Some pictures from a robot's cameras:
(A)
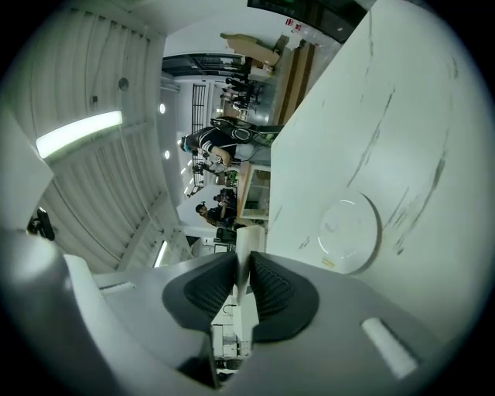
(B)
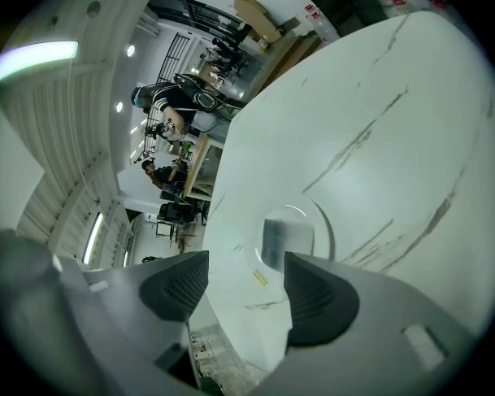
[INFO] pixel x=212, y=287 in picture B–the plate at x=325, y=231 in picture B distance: 41.2cm.
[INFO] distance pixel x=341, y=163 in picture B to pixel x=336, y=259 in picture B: 10.9cm.
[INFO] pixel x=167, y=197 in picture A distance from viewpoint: 325.7cm.
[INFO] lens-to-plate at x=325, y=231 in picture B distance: 12.7cm.
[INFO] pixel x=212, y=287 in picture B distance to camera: 36.1cm.
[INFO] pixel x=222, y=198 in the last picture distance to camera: 40.5cm.
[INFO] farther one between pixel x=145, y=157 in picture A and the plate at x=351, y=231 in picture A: Pixel x=145, y=157 in picture A.
